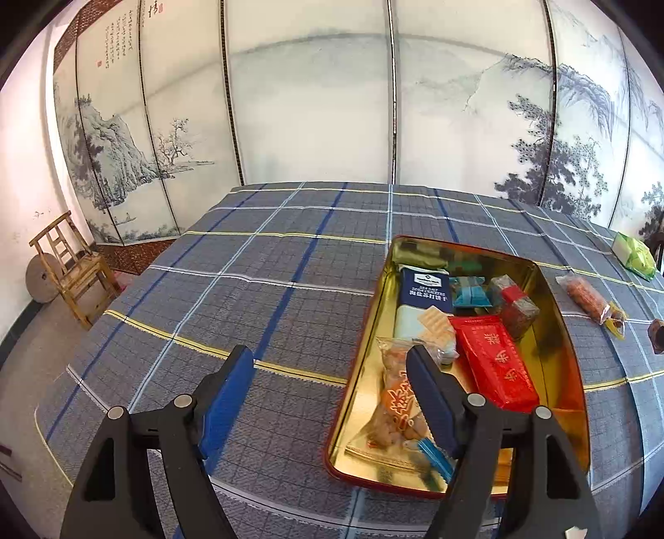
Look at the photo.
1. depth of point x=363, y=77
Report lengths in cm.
51.7 centimeters
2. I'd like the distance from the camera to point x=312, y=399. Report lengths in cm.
18.0 centimeters
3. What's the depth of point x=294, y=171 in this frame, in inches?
29.1 inches
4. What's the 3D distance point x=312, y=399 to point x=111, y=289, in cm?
181.0 centimeters
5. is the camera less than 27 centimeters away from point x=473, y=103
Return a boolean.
False
